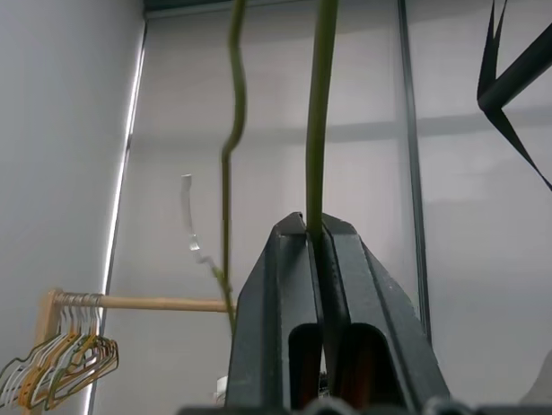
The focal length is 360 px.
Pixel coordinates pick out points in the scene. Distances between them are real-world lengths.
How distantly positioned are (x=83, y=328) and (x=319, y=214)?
0.870m

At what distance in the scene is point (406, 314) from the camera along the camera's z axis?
0.066 metres

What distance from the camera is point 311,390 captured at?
6.7cm

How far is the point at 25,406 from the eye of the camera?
608 mm

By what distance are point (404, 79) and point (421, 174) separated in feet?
1.209

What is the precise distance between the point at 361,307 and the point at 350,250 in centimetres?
1.5

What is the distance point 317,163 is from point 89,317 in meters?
0.881

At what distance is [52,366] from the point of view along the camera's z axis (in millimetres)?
671

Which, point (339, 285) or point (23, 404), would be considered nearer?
point (339, 285)

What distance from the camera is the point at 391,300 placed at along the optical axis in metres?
0.068

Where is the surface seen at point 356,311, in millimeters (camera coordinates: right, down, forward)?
(15, 19, 64)

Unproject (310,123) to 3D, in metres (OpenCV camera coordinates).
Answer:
(0.008, -0.019, 0.079)

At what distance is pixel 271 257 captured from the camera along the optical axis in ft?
0.246

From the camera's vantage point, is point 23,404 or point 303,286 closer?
point 303,286

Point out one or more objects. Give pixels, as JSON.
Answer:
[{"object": "wire", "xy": [321, 125]}]

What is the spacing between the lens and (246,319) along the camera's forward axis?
0.215 feet

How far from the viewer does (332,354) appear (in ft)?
0.223
